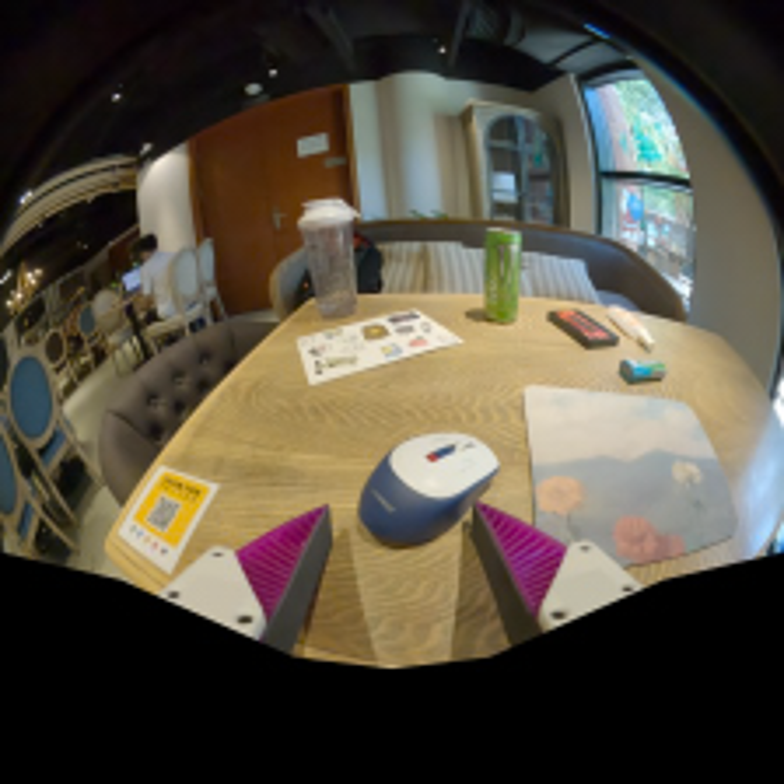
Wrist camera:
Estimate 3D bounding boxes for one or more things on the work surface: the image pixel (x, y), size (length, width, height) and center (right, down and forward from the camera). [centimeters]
blue and white computer mouse: [428, 481]; [10.1, 5.9, 3.6]; [2.7, 6.8, 20.8] cm

